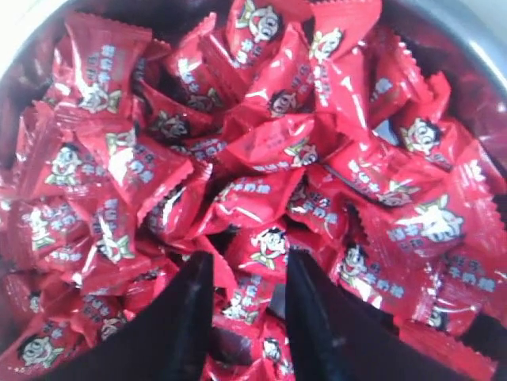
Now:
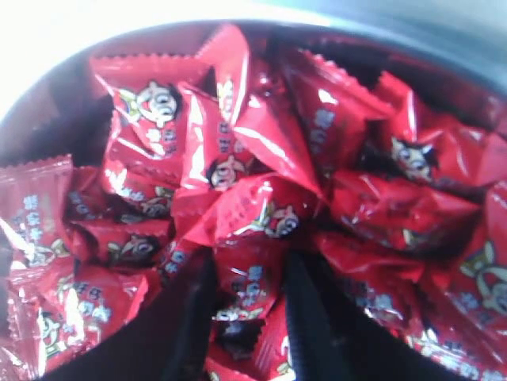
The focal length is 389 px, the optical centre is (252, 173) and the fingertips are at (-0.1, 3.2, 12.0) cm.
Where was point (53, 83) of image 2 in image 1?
out of view
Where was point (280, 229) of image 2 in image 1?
[304, 159]
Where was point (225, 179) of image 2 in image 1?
[281, 108]
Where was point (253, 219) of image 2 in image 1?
[289, 146]
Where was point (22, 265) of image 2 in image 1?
[74, 102]
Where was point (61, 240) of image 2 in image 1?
[121, 92]
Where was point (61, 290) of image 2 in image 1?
[114, 143]
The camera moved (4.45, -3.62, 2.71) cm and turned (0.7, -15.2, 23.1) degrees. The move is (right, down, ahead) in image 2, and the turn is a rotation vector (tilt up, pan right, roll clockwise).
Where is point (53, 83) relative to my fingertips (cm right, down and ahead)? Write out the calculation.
Same point in image 1: out of view, so can't triangulate
Estimated depth ≈ 10.7 cm
Right of the camera = (x - centre x) * depth / focal length = (53 - 252) * 10.7 / 389 = -5.5 cm
Down from the camera = (y - centre y) * depth / focal length = (83 - 173) * 10.7 / 389 = -2.5 cm
From the fingertips = (right, down, depth) - fingertips = (-5.5, -2.5, 10.7) - (-0.1, 3.2, 12.0) = (-5.4, -5.7, -1.3) cm
Between the fingers? no
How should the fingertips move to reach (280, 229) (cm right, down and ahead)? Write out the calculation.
Same point in image 1: (304, 159)
Lens distortion: small
Corrected for the turn = (304, 159) rotated by (-0.7, 15.2, -23.1) degrees = (403, 121)
Disparity in x = 403 - 280 = 123 px
Pixels from centre = 403 - 252 = 151 px
Depth = (focal length * move right - pixels from centre * move ahead) / disparity = (389 * 4.45 - 151 * 2.71) / 123 = (1731.05 - 409.21) / 123 = 1321.84 / 123 = 10.7 cm
Right of the camera = (x - centre x) * depth / focal length = (280 - 252) * 10.7 / 389 = 0.8 cm
Down from the camera = (y - centre y) * depth / focal length = (229 - 173) * 10.7 / 389 = 1.5 cm
From the fingertips = (right, down, depth) - fingertips = (0.8, 1.5, 10.7) - (-0.1, 3.2, 12.0) = (0.9, -1.7, -1.3) cm
Between the fingers? no
